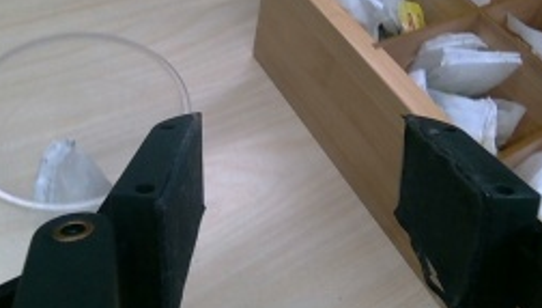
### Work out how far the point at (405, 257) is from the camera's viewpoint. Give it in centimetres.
23.4 cm

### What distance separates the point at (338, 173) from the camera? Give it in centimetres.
25.9 cm

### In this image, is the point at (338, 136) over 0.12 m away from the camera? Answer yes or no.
yes

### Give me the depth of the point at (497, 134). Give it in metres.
0.233 m

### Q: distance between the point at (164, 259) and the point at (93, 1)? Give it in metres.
0.285 m

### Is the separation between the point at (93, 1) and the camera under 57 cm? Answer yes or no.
yes

